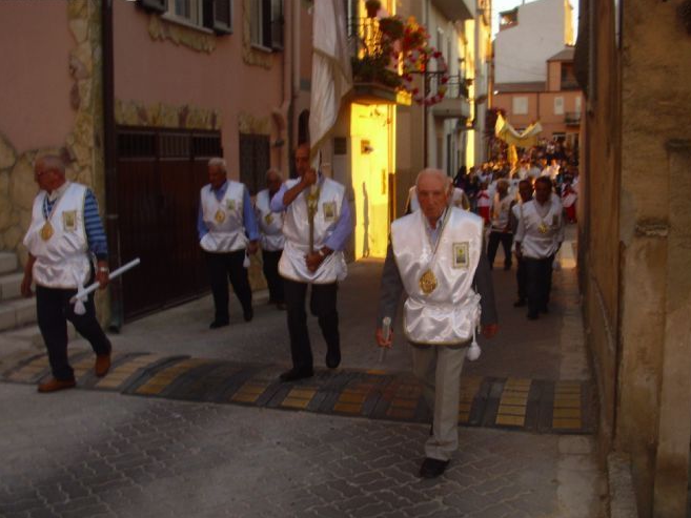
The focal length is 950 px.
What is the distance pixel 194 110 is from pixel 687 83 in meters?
7.81

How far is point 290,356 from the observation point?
8628 millimetres

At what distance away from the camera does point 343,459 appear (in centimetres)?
584

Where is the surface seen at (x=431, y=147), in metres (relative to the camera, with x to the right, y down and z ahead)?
(2.55, -3.29, 27.96)

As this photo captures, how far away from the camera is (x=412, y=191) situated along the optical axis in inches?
366

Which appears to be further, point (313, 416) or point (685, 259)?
point (313, 416)

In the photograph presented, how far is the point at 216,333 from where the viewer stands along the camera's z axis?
9719mm

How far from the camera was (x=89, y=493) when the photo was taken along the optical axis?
535 cm

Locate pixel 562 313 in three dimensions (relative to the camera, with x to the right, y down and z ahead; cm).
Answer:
(262, 66, 1139)

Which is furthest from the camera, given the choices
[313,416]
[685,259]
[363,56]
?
[363,56]

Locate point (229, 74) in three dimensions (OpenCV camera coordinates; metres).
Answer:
(-1.57, -2.51, 12.90)

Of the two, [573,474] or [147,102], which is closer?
[573,474]

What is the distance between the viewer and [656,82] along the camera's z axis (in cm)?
492

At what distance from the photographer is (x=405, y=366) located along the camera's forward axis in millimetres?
8182

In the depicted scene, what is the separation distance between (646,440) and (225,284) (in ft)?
18.9

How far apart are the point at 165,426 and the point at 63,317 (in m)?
1.37

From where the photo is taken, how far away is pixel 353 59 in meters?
17.1

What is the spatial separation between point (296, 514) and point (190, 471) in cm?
90

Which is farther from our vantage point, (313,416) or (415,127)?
(415,127)

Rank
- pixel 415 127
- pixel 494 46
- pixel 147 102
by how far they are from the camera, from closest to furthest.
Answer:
pixel 147 102 < pixel 415 127 < pixel 494 46

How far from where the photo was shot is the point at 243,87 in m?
13.4

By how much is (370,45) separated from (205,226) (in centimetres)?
856

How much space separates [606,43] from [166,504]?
13.7ft
